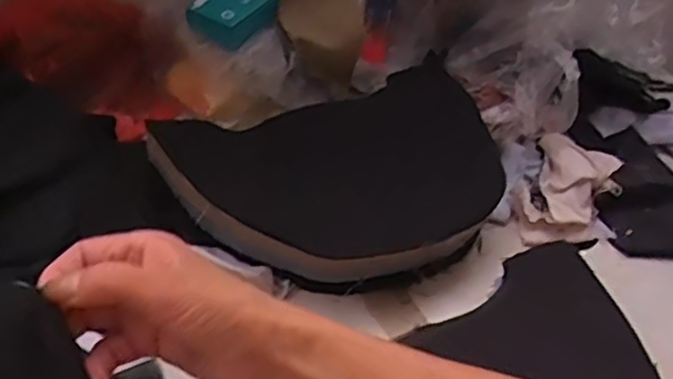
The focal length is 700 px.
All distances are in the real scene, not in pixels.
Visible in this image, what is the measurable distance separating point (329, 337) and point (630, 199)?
422 millimetres

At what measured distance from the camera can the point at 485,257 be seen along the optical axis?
58.7 cm

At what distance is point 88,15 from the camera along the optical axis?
69.2 cm

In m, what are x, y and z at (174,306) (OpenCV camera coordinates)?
(-0.075, 0.054, 0.323)

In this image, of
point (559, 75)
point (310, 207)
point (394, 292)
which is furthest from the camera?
point (559, 75)

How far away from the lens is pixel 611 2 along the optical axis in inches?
26.33

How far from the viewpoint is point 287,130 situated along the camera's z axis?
616 millimetres

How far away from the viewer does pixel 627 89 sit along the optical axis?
76.0 centimetres

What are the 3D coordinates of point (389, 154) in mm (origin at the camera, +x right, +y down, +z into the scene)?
(47, -31, 615)

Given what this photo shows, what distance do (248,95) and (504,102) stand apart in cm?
25.0

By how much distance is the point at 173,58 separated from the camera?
0.710 m

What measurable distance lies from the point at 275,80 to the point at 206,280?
37.4 centimetres

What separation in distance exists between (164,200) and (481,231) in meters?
0.274

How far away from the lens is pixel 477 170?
0.602 meters

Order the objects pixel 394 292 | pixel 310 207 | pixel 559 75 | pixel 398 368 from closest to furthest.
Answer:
pixel 398 368
pixel 394 292
pixel 310 207
pixel 559 75

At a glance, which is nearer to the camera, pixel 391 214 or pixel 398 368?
pixel 398 368

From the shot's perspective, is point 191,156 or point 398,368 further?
point 191,156

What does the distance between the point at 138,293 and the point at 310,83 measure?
1.371 feet

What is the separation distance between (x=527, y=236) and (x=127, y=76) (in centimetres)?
41.9

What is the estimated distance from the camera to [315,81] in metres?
0.705

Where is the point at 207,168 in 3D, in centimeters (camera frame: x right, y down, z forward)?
(-10.9, -1.8, 59.4)

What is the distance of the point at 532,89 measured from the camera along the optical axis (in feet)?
2.119

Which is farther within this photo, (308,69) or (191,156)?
(308,69)
